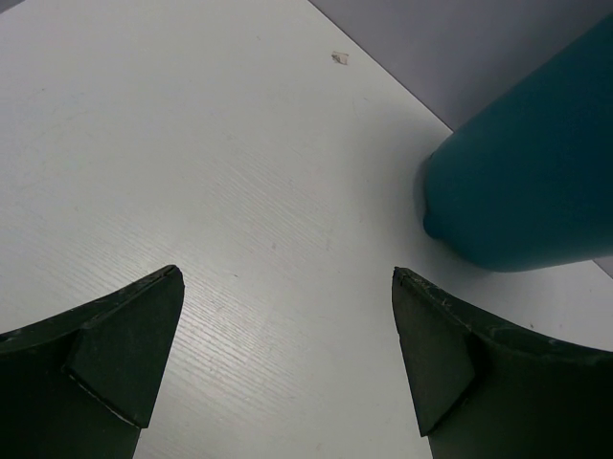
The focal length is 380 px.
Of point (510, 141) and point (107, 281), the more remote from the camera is point (510, 141).
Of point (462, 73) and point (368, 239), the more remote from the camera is point (462, 73).
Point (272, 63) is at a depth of 461 millimeters.
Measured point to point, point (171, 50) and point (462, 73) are 386 millimeters apart.
